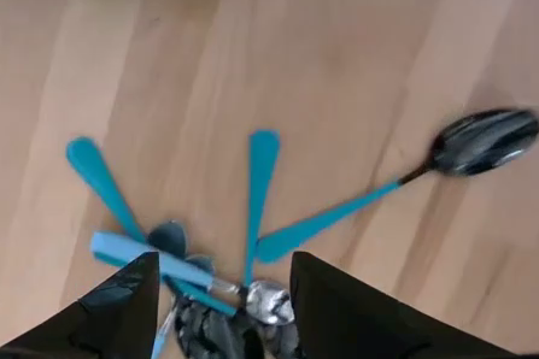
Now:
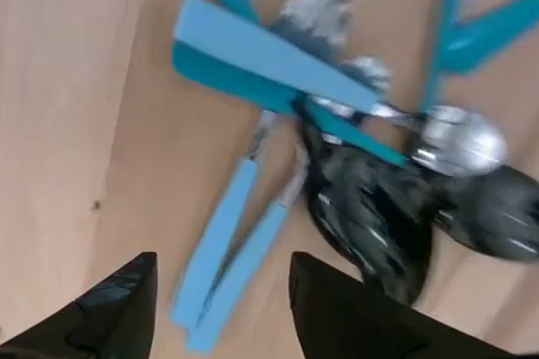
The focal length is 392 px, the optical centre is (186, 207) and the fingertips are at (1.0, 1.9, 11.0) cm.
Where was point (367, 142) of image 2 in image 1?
[211, 300]
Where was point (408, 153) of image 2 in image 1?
[239, 308]
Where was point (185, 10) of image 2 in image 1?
[93, 239]
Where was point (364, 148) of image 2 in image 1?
[210, 304]
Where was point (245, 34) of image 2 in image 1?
[132, 247]
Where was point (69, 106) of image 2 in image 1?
[40, 272]
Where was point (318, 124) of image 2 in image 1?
[180, 290]
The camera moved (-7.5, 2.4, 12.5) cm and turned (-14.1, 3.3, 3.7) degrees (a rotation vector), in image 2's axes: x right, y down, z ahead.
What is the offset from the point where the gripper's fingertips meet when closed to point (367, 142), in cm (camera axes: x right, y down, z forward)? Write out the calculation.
In image 1: (211, 300)
Lens distortion: small
Corrected for the turn = (211, 300) rotated by (14.1, -3.3, -3.7) degrees = (191, 201)
Shift in x = 191 − 367 = -176 px
Pixels from centre = 191 − 186 = 5 px
Depth = (focal length × move right − pixels from centre × move ahead) ÷ shift = (392 × (-7.5) − 5 × 12.5) ÷ (-176) = (-2940 − 62.5) ÷ (-176) = -3002.5 ÷ (-176) = 17.1 cm
Right of the camera = (x − centre x) × depth ÷ focal length = (367 − 186) × 17.1 ÷ 392 = 7.9 cm
Down from the camera = (y − centre y) × depth ÷ focal length = (142 − 207) × 17.1 ÷ 392 = -2.8 cm
Offset = (right, down, depth) − fingertips = (7.9, -2.8, 17.1) − (1.0, 1.9, 11.0) = (6.9, -4.7, 6.1) cm
Between the fingers? no
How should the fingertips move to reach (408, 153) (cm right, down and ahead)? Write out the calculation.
In image 1: (239, 308)
Lens distortion: small
Corrected for the turn = (239, 308) rotated by (14.1, -3.3, -3.7) degrees = (218, 206)
Shift in x = 218 − 408 = -190 px
Pixels from centre = 218 − 186 = 32 px
Depth = (focal length × move right − pixels from centre × move ahead) ÷ shift = (392 × (-7.5) − 32 × 12.5) ÷ (-190) = (-2940 − 400) ÷ (-190) = -3340 ÷ (-190) = 17.6 cm
Right of the camera = (x − centre x) × depth ÷ focal length = (408 − 186) × 17.6 ÷ 392 = 10.0 cm
Down from the camera = (y − centre y) × depth ÷ focal length = (153 − 207) × 17.6 ÷ 392 = -2.4 cm
Offset = (right, down, depth) − fingertips = (10.0, -2.4, 17.6) − (1.0, 1.9, 11.0) = (9.0, -4.3, 6.6) cm
Between the fingers? no
